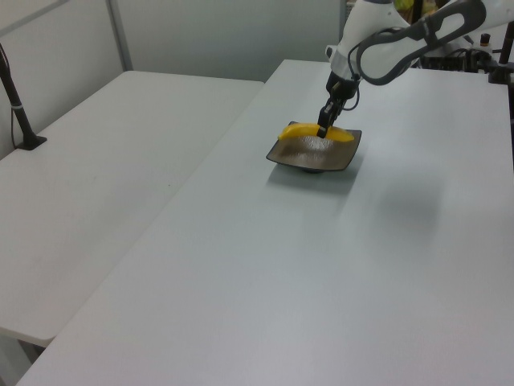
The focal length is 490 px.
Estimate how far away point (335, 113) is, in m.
1.226
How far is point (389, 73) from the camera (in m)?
0.999
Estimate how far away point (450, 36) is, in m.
0.921
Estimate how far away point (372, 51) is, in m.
0.991
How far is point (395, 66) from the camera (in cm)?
98.6
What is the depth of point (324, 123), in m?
1.229
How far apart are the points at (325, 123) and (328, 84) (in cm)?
9.4
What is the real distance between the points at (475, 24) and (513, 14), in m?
0.071
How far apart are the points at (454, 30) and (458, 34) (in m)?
0.010
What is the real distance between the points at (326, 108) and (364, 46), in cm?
21.1
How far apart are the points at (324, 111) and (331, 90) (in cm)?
5.3
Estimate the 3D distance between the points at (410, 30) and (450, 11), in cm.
7.7
